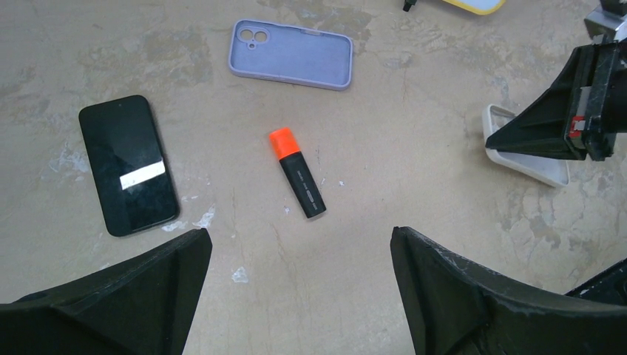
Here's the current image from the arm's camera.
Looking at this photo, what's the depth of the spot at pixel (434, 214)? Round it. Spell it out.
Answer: Fifteen inches.
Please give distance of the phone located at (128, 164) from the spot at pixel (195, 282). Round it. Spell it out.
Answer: Ten inches.
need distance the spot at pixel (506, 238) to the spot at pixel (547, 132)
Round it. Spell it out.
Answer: Six inches.
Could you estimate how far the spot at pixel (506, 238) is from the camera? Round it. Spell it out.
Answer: Fifteen inches.
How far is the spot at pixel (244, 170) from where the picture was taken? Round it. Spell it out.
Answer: Fourteen inches.
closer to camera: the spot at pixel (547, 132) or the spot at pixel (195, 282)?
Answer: The spot at pixel (195, 282).
